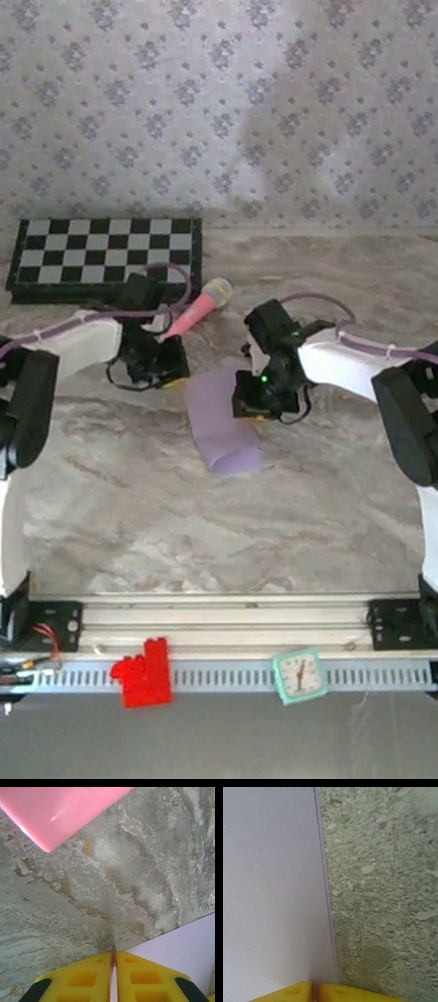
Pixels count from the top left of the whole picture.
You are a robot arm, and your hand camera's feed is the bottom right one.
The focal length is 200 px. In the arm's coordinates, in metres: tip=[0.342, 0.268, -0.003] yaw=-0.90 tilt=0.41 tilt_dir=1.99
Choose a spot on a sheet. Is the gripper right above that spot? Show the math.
Sheet: pixel (248, 891)
Spot straight below the gripper: (323, 989)
Gap right in the image ≈ -0.032 m
Gap up in the image ≈ 0.045 m
Image right, in the arm's axes = (cos(yaw), sin(yaw)) = (cos(-0.90), sin(-0.90)) = (0.622, -0.783)
Image up, in the arm's axes = (-sin(yaw), cos(yaw)) = (0.783, 0.622)
Move = gap right × image right + gap up × image up = -0.032 × (0.622, -0.783) + 0.045 × (0.783, 0.622) = (0.015, 0.053) m
Goal = tip + move = (0.342, 0.268) + (0.015, 0.053) = (0.357, 0.321) m
Length of the move = √(0.015² + 0.053²) = 0.055 m
Lined up (within 0.02 m)? 0.055 ≥ 0.02, so no
